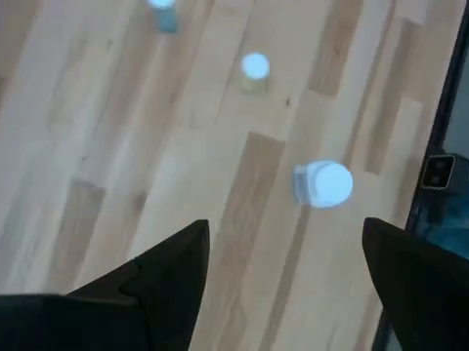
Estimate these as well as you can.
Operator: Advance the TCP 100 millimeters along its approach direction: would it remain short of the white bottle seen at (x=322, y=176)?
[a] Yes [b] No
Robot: a
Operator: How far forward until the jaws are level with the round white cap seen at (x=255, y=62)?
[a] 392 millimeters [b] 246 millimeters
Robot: b
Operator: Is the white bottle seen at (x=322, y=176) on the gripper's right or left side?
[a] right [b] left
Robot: a
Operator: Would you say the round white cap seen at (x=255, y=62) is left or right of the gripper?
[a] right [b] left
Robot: b
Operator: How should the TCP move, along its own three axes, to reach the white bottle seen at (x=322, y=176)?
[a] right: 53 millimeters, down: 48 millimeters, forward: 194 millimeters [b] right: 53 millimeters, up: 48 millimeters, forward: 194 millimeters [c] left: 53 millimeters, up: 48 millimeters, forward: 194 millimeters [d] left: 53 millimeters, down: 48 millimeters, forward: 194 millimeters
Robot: a
